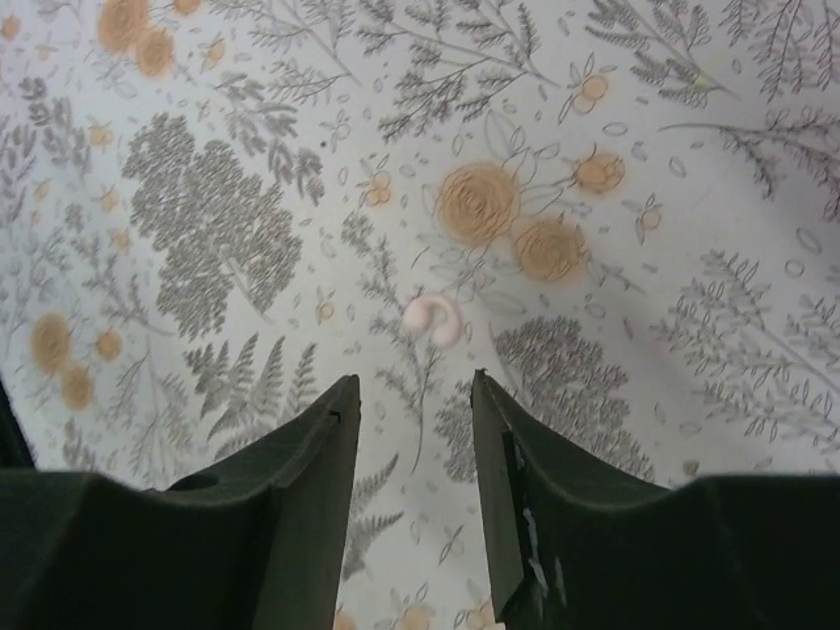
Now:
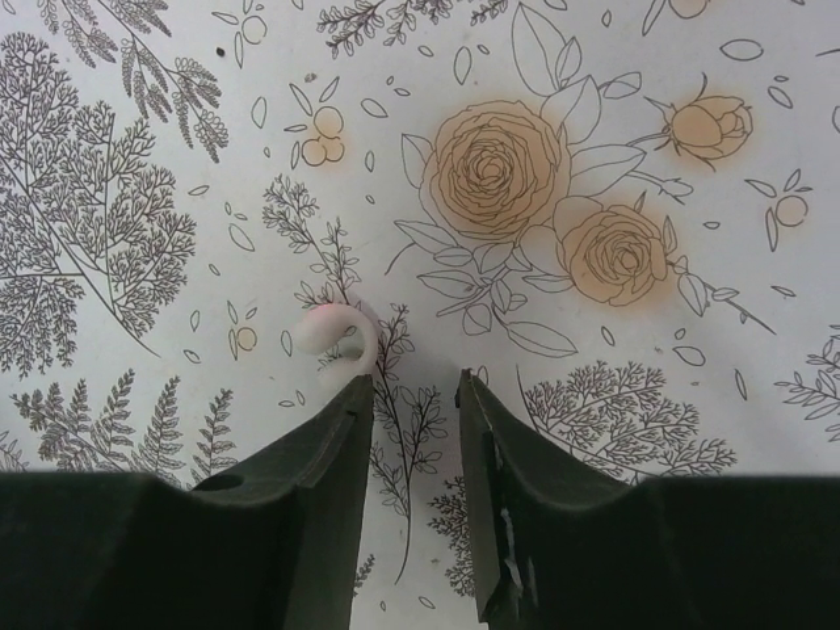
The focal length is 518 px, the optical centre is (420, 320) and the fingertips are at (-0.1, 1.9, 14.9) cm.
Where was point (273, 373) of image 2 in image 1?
[341, 332]
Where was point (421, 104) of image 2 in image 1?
[434, 167]
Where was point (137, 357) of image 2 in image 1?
[260, 325]
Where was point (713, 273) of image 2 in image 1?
[606, 258]
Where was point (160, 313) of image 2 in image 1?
[277, 296]
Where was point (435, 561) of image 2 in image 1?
[437, 455]
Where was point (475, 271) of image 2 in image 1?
[464, 263]
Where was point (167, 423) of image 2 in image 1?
[275, 366]
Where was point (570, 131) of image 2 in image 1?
[519, 179]
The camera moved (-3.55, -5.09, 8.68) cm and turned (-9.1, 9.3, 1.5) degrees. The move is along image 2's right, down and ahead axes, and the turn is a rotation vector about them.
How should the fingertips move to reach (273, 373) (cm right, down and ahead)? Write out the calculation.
Match in image 1: (341, 332)
Lens distortion: small
Without the rotation = (341, 332) rotated by (9.1, -9.3, -1.5) degrees = (250, 251)
Disparity in y = 251 − 373 = -122 px
Pixels from centre = 251 − 320 = -69 px
Depth = (focal length × move down − pixels from centre × move ahead) / disparity = (518 × (-5.09) − (-69) × 8.68) / (-122) = (-2636.62 − (-598.92)) / (-122) = -2037.7 / (-122) = 16.7 cm
Right of the camera = (x − centre x) × depth / focal length = (273 − 420) × 16.7 / 518 = -4.7 cm
Down from the camera = (y − centre y) × depth / focal length = (373 − 320) × 16.7 / 518 = 1.7 cm
Offset = (right, down, depth) − fingertips = (-4.7, 1.7, 16.7) − (-0.1, 1.9, 14.9) = (-4.6, -0.2, 1.8) cm
Between the fingers? maybe
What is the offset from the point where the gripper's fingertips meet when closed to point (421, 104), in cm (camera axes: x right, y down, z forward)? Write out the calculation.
Match in image 1: (434, 167)
Lens distortion: small
Without the rotation = (434, 167) rotated by (9.1, -9.3, -1.5) degrees = (342, 71)
Disparity in x = 342 − 421 = -79 px
Pixels from centre = 342 − 420 = -78 px
Depth = (focal length × move right − pixels from centre × move ahead) / disparity = (518 × (-3.55) − (-78) × 8.68) / (-79) = (-1838.9 − (-677.04)) / (-79) = -1161.86 / (-79) = 14.7 cm
Right of the camera = (x − centre x) × depth / focal length = (421 − 420) × 14.7 / 518 = 0.0 cm
Down from the camera = (y − centre y) × depth / focal length = (104 − 320) × 14.7 / 518 = -6.1 cm
Offset = (right, down, depth) − fingertips = (0.0, -6.1, 14.7) − (-0.1, 1.9, 14.9) = (0.1, -8.0, -0.2) cm
Between the fingers? no
